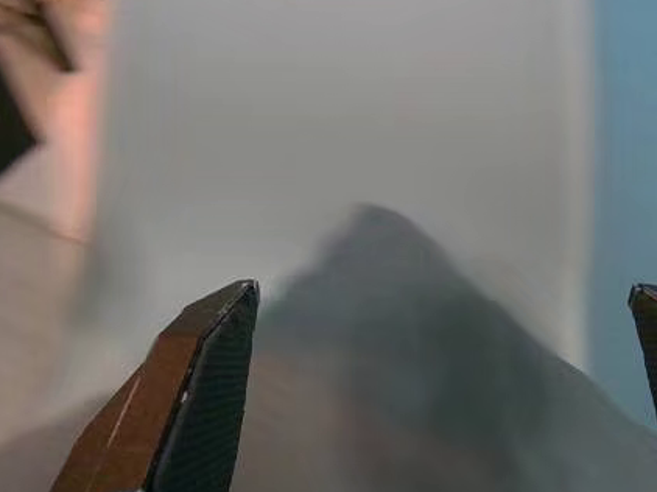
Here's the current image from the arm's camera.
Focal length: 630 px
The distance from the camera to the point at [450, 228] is 40.9 centimetres.
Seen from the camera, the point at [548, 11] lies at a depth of 33.2 centimetres.
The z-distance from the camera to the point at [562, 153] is 36.7 centimetres.
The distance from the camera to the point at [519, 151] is 37.5 centimetres.
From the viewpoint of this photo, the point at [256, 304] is 11.7 centimetres away.
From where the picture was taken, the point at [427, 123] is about 39.8 centimetres away.
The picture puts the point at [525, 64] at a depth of 35.1 centimetres.
